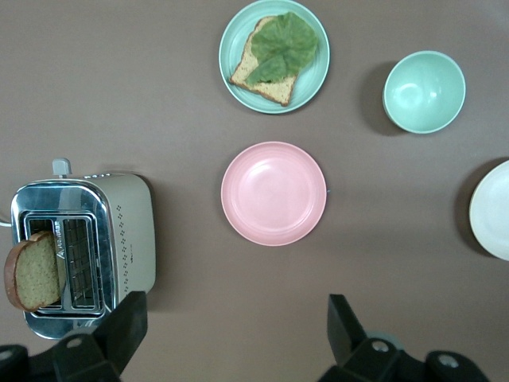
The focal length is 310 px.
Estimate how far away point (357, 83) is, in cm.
57.1
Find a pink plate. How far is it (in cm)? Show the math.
Pixel: (273, 189)
Edge pixels: (221, 193), (326, 193)
Size in pixels = 326 - 221 = 105 px
Physical size ~ 20.2 cm
Distance = focal length * physical size / size in pixels = 310 * 20.2 / 105 = 59.6 cm
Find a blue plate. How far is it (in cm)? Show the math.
Pixel: (312, 77)
Edge pixels: (219, 56), (329, 56)
Size in pixels = 329 - 219 = 110 px
Physical size ~ 20.0 cm
Distance = focal length * physical size / size in pixels = 310 * 20.0 / 110 = 56.4 cm
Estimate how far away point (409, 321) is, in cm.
62.2
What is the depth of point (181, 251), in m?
0.63
